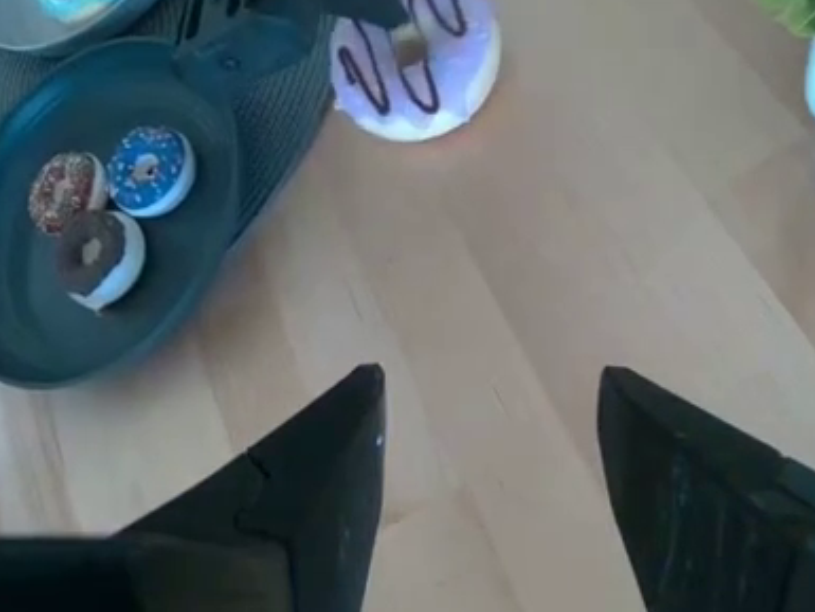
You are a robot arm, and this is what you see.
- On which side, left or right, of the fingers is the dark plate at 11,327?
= left
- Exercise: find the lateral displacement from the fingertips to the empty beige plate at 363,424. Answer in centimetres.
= no empty beige plate visible
